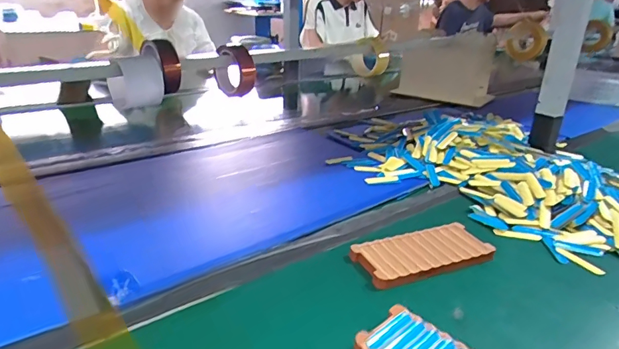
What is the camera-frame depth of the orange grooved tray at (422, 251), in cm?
55.1
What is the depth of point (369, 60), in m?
1.091
